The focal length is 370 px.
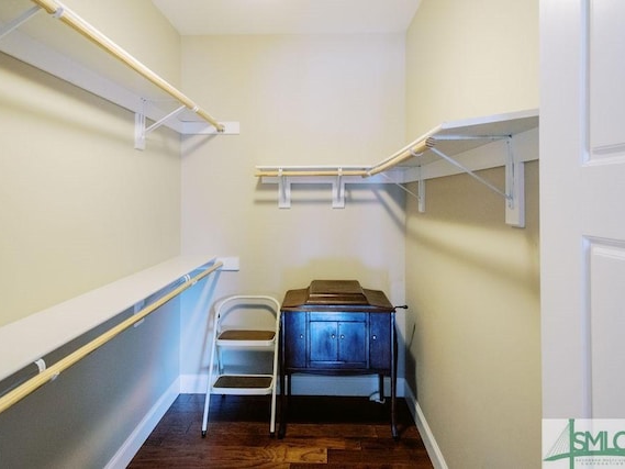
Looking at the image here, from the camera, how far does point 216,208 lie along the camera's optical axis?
252cm

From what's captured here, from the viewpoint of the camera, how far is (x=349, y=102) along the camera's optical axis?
8.12 feet

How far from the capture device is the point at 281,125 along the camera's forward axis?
249cm

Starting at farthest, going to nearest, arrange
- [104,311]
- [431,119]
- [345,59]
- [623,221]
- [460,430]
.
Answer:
[345,59], [431,119], [460,430], [104,311], [623,221]

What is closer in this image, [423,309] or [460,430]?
[460,430]

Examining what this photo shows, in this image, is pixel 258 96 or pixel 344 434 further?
pixel 258 96

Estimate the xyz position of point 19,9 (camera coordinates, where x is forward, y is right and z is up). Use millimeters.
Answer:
(977, -774, 594)

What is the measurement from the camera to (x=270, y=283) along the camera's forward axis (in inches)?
99.6

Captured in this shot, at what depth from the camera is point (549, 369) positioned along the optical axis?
2.50 ft

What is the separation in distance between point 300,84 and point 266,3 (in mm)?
515

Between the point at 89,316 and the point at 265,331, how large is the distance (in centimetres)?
144

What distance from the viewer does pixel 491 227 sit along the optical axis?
1.28 meters

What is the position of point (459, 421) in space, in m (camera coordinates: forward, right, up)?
(1.57, 0.62, -0.78)

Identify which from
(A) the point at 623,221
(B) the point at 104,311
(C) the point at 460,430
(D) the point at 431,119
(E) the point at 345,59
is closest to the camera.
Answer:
(A) the point at 623,221

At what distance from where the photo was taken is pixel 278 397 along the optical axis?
2.46 m

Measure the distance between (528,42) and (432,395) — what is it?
5.44 feet

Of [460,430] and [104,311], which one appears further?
[460,430]

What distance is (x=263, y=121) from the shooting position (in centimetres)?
249

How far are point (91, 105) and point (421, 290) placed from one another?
1.87 meters

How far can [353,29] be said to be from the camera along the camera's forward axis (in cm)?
238

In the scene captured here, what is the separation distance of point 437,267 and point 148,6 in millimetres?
2059

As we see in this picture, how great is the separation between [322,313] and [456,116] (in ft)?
3.99

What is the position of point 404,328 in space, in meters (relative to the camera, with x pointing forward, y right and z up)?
(2.52, 0.62, -0.64)
